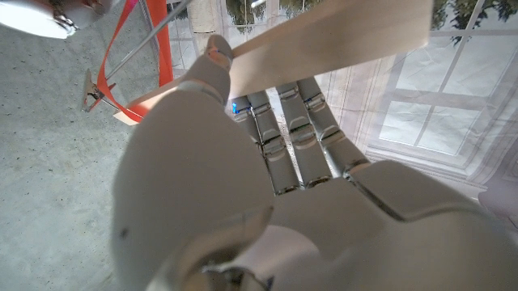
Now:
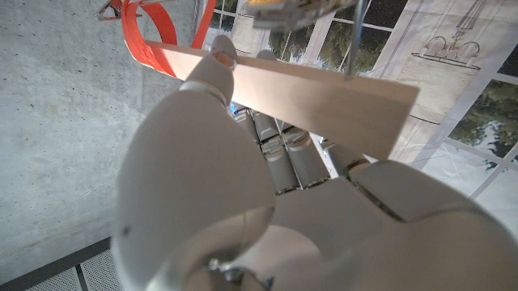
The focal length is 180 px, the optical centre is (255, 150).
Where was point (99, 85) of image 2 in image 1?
[94, 125]
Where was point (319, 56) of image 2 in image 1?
[280, 5]
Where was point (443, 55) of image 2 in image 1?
out of view
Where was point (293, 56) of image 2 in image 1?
[256, 16]
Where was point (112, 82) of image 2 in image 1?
[103, 117]
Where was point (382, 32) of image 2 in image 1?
out of view
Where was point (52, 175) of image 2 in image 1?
[95, 218]
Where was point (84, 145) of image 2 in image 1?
[107, 183]
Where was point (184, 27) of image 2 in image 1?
[140, 33]
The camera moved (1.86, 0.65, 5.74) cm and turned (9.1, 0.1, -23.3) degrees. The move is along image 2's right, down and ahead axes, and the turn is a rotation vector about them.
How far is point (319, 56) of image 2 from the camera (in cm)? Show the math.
Match in image 1: (280, 5)
Lens distortion: small, but non-square pixels can throw off triangulation
Depth ~ 51.8 cm
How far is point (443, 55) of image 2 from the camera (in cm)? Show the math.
Match in image 1: out of view, so can't triangulate
Depth ~ 36.8 cm
